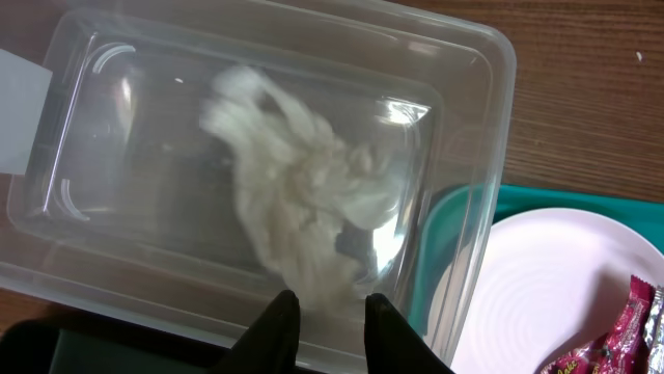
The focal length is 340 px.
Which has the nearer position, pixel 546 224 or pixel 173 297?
pixel 546 224

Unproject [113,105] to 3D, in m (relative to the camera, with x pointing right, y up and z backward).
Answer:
(-0.182, 0.068, -0.276)

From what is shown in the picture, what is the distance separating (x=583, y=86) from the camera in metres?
0.27

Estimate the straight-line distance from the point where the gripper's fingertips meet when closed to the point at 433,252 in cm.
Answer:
17.8

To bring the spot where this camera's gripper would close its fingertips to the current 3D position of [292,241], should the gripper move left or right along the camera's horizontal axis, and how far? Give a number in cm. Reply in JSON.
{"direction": "left", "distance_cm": 3.1}

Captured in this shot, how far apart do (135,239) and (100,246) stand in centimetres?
3.0

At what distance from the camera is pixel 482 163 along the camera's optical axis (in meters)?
0.26

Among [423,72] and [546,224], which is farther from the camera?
[423,72]

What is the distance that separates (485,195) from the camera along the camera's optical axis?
0.821 feet

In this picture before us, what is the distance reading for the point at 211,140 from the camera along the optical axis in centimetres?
27.3

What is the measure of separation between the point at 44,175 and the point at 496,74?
14.73 inches

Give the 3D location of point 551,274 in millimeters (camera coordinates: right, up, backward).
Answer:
(168, -67, -257)

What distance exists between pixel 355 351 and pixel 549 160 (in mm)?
215

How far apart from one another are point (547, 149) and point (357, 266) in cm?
17.6

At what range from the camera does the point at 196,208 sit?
0.888 feet

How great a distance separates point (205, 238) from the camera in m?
0.27

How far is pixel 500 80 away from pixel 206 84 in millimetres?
237

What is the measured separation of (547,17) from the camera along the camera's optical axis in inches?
10.66

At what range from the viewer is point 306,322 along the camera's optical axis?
26.7cm

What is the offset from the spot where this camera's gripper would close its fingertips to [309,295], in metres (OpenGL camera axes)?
(-0.018, -0.051, -0.169)

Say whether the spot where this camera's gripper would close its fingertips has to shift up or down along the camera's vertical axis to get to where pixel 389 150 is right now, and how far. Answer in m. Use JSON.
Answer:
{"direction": "up", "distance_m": 0.064}

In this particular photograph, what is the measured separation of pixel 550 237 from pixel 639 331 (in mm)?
87

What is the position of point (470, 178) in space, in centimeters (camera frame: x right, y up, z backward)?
(10.5, 0.8, -25.8)

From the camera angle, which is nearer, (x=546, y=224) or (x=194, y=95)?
(x=546, y=224)

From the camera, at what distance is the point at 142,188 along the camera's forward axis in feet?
0.90
